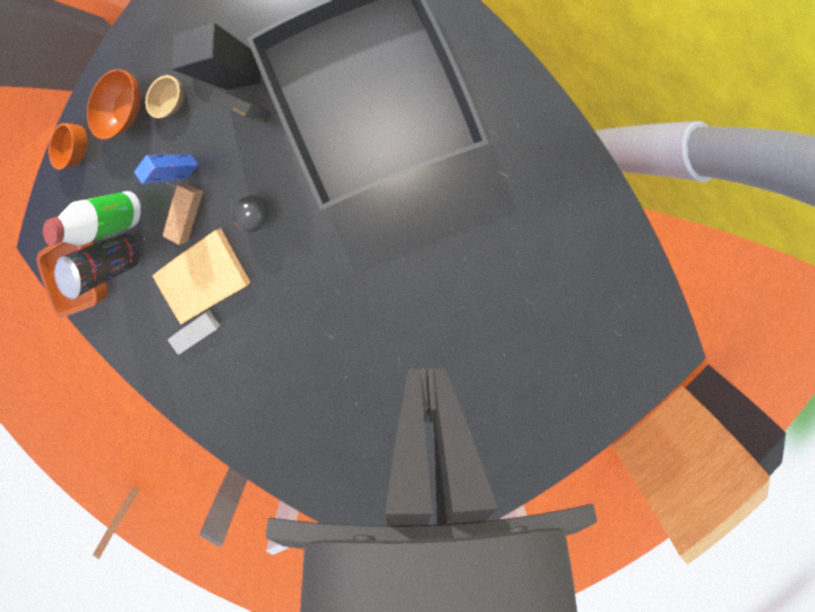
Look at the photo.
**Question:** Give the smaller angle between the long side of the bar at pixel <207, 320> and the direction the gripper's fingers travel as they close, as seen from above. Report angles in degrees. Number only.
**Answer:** 28

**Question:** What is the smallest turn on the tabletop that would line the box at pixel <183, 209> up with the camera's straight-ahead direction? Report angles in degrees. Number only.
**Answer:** 32

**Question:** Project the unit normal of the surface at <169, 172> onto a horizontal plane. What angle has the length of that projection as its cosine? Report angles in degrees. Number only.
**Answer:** 0

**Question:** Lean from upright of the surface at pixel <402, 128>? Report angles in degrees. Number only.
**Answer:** 90

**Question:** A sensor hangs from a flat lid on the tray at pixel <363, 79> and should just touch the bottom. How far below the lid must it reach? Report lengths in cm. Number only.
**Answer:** 4

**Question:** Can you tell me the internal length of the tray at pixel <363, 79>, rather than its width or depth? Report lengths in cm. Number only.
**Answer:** 21

